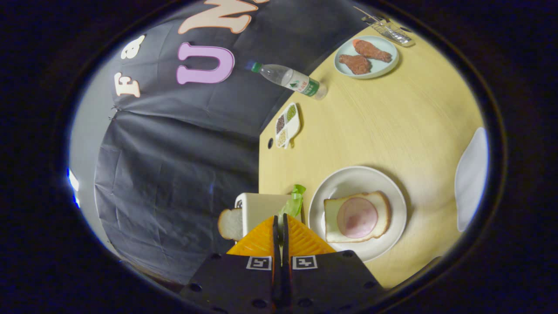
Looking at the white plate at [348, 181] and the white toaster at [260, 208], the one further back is the white toaster.
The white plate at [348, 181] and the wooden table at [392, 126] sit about 149 mm from each other.
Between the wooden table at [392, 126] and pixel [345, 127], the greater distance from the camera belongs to pixel [345, 127].
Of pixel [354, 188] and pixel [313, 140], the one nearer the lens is pixel [354, 188].
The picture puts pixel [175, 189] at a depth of 668 mm.
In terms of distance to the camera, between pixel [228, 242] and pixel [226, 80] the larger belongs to pixel [228, 242].
